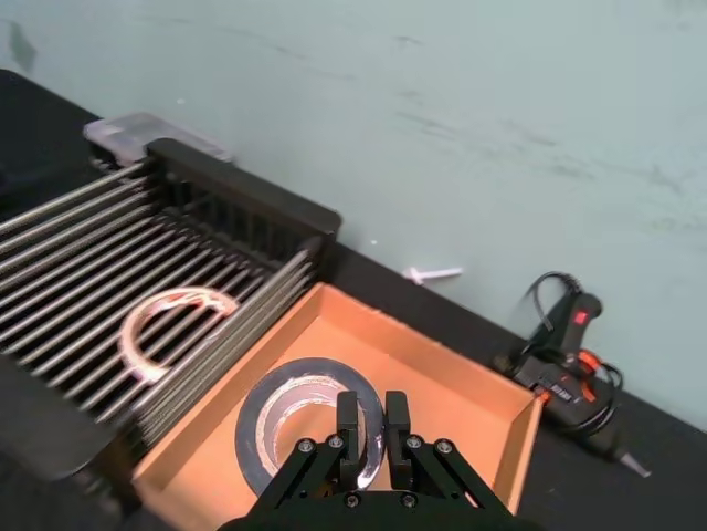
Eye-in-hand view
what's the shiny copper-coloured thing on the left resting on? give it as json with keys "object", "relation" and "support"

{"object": "shiny copper-coloured ring", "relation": "on", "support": "rack of metal rods"}

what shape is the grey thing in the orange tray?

it's a round ring with a hole in the middle.

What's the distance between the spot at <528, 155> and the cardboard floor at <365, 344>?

20.8 centimeters.

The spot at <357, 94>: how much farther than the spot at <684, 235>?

8.6 centimeters.

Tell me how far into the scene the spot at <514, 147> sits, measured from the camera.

34.8 centimeters.

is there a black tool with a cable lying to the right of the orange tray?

yes, there's a black tool with a cable to the right of the tray.

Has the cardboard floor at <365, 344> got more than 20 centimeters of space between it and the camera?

Yes.

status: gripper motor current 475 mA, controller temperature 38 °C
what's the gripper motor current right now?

the gripper motor current is 475 mA.

